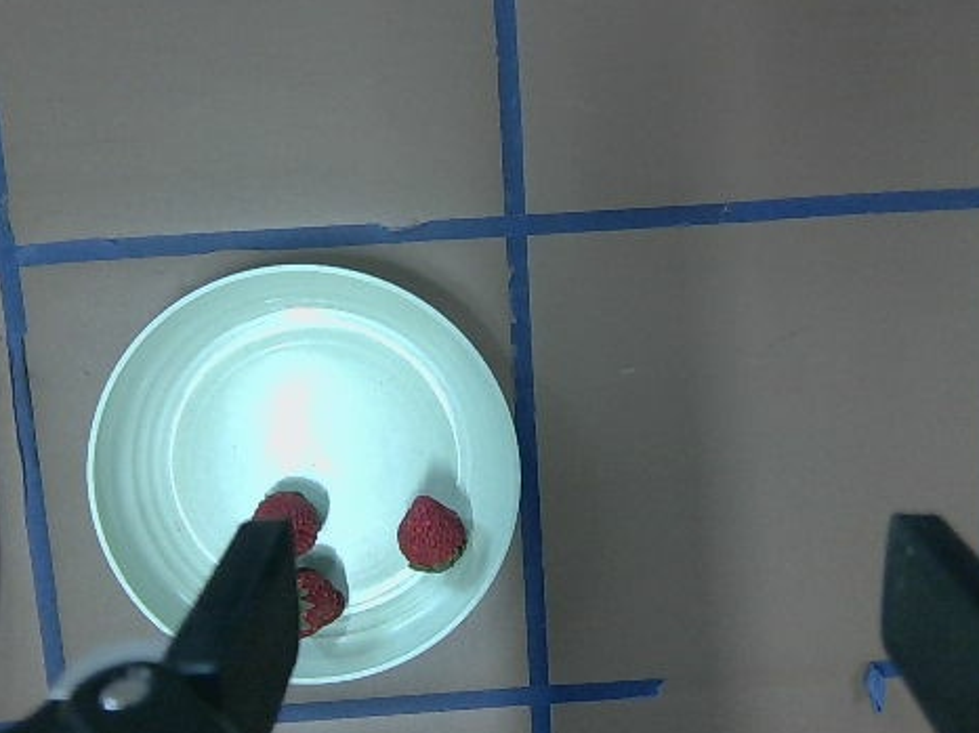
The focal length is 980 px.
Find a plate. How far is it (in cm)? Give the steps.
Position in the image: (311, 395)
Endpoints: (103, 387), (509, 549)
Apparent span = √((509 - 103)² + (549 - 387)²) = 437 px
Real span ≈ 19.8 cm
Depth = focal length × real span / apparent span = 980 × 19.8 / 437 = 44.4 cm
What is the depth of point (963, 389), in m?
0.48
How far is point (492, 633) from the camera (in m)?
0.49
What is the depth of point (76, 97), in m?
0.45
